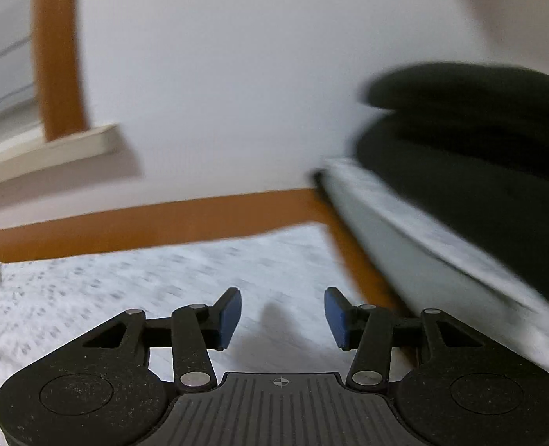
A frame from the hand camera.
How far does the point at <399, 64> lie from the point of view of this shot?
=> 13.0 inches or so.
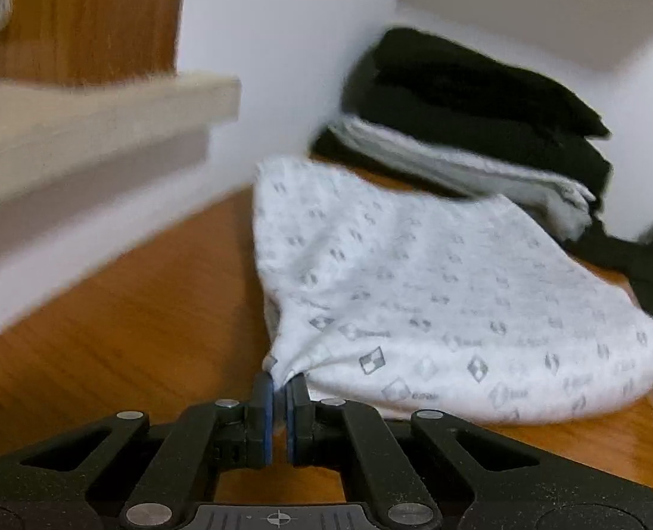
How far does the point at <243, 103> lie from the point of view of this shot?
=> 14.1 inches or so.
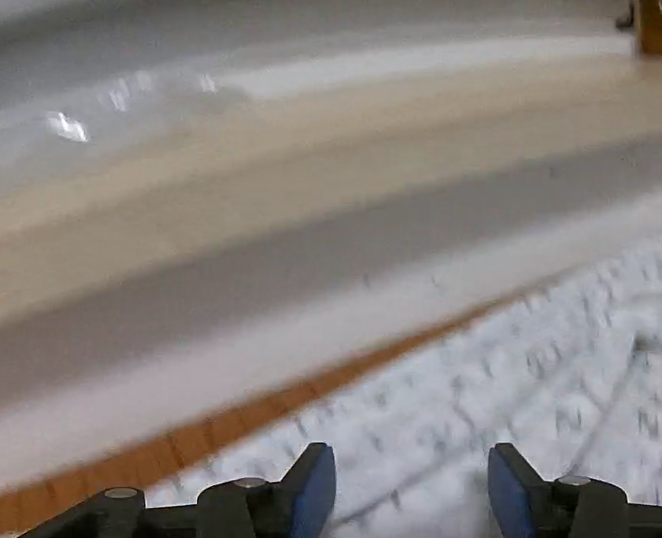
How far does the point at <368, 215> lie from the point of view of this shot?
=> 10.5 inches or so.
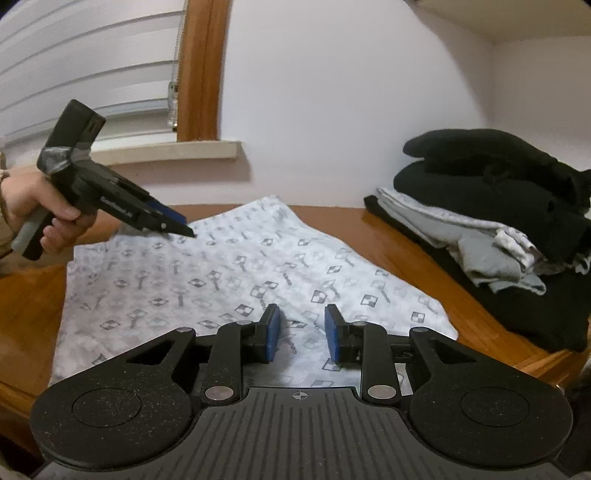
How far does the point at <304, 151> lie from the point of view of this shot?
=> 19.2 inches or so.
